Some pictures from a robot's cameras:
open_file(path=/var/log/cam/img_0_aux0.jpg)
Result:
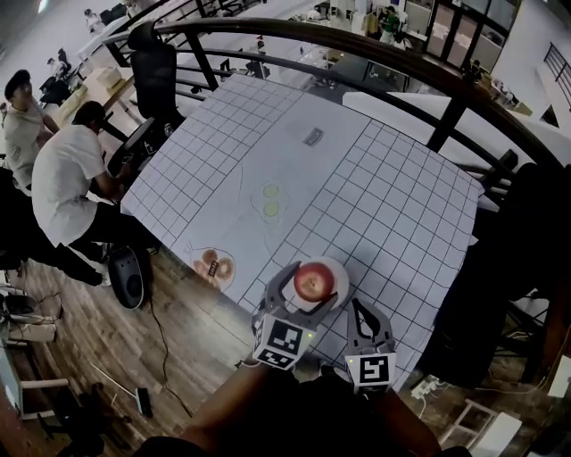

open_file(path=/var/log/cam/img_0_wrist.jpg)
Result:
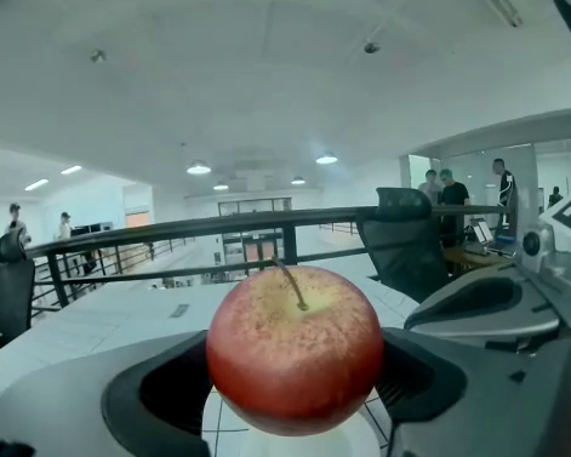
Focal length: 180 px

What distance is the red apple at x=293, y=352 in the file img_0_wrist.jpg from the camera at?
Its depth is about 5.8 centimetres.
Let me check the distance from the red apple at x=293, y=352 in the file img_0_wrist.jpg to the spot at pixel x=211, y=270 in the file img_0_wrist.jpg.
About 86.2 centimetres.
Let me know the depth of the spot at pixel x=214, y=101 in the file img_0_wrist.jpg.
Close to 314.4 centimetres.
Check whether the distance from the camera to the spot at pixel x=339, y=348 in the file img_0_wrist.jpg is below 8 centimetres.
Yes
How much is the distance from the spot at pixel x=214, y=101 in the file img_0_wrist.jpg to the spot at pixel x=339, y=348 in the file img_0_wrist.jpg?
Straight line: 427.7 centimetres.
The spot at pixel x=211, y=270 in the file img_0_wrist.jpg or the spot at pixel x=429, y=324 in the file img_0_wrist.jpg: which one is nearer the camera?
the spot at pixel x=429, y=324 in the file img_0_wrist.jpg
